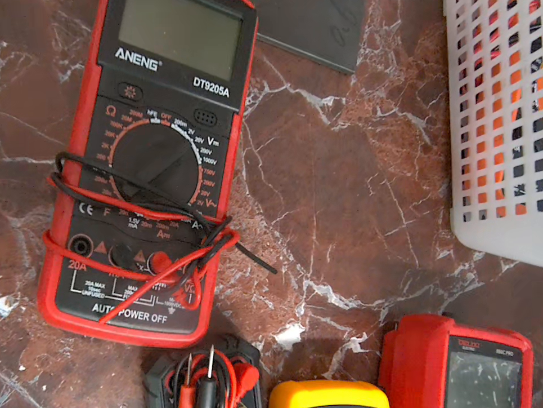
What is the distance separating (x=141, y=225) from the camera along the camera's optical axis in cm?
17.8

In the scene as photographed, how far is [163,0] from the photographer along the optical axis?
0.664ft

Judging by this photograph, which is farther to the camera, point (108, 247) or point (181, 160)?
point (181, 160)

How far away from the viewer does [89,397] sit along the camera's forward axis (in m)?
0.183

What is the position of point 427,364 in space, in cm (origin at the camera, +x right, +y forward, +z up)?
(8.9, 24.1, -9.0)

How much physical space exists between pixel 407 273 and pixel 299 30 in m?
0.176

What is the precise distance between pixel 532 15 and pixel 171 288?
0.801ft

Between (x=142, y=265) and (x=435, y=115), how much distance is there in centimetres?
25.5

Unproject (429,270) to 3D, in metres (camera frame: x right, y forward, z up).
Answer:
(0.113, 0.311, -0.049)

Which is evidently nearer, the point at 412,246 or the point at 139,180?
the point at 139,180

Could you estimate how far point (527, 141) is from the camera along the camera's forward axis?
258mm

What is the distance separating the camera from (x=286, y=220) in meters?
0.258

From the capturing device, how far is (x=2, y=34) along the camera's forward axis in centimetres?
18.9

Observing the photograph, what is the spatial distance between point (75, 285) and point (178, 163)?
0.250ft

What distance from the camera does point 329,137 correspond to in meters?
0.282

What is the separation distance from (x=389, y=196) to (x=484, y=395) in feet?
0.430

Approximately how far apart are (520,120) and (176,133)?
0.658ft

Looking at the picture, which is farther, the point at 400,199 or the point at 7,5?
the point at 400,199

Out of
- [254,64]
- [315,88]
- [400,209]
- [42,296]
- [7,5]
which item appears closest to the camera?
[42,296]

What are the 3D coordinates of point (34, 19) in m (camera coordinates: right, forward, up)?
(-0.131, 0.198, 0.095)

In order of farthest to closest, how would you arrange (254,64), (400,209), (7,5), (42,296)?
(400,209) → (254,64) → (7,5) → (42,296)

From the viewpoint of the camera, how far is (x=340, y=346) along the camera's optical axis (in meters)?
0.266

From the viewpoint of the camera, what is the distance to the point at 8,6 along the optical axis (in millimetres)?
192
